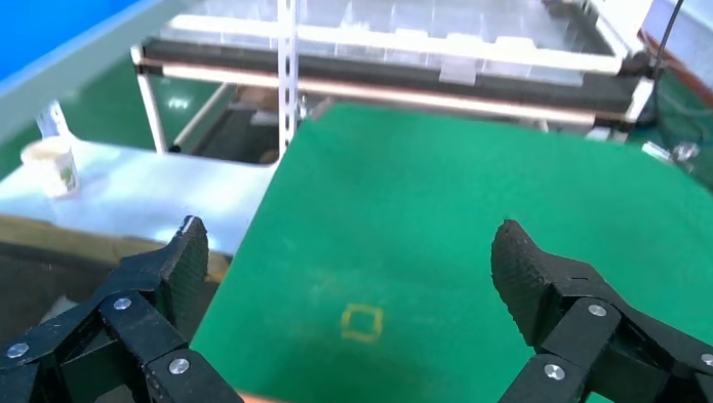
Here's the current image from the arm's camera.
Please tell me the depth of the spot at <216, 398> as seen from the camera. Answer in mm. Number only.
78
Is the spot at <337, 301> further back in the scene than the spot at <502, 64>? Yes or no?
No
Is the spot at <687, 187> less than 1000 millimeters out from the lens? Yes or no?
Yes
Is the spot at <108, 10> nearer to the point the photo was taken from than the spot at <20, 300>? Yes or no?
Yes
What's the as-the-crow-flies distance from the spot at <687, 187> to the spot at <358, 143>, in mm? Number only.
452
